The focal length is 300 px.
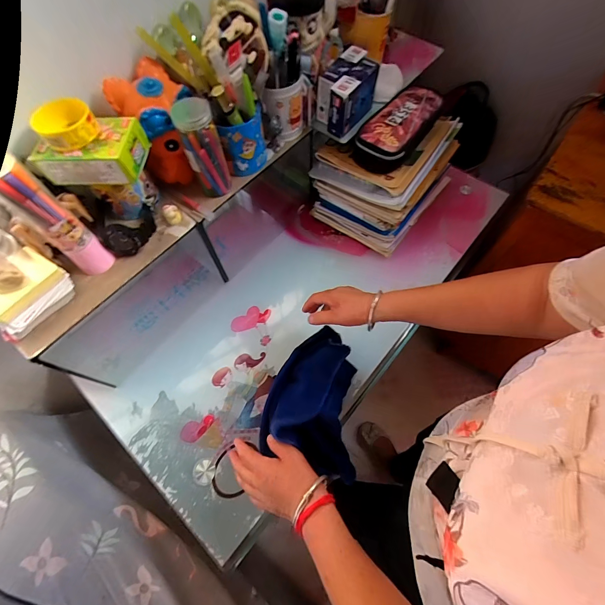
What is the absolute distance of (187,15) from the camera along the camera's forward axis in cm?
45.6

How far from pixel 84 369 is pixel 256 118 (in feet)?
1.77

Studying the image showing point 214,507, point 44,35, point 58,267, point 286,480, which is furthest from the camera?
point 44,35

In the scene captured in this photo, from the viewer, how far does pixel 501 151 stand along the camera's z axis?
1031 millimetres

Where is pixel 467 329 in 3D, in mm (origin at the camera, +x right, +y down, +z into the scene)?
(223, 36, 408)

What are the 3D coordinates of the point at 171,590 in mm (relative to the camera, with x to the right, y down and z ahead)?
(-246, 542, 567)

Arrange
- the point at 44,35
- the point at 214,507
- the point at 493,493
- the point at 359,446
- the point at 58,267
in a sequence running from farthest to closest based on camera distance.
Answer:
1. the point at 359,446
2. the point at 44,35
3. the point at 214,507
4. the point at 58,267
5. the point at 493,493

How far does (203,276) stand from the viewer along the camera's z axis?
0.70 metres

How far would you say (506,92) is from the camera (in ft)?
3.13

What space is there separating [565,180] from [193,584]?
110.1 cm

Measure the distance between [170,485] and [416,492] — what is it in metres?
0.40

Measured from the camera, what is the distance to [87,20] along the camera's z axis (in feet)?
2.14

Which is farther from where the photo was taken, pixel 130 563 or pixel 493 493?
pixel 130 563

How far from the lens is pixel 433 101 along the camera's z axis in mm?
597

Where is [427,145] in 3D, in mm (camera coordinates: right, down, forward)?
(253, -318, 613)

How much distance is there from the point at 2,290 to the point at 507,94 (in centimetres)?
134.7

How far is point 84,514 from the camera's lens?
534mm

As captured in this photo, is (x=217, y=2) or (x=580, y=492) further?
(x=217, y=2)

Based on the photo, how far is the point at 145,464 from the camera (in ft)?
1.75

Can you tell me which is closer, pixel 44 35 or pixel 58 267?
pixel 58 267

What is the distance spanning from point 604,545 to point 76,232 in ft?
1.81

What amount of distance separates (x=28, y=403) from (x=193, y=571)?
500 millimetres

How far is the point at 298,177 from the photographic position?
0.76 meters
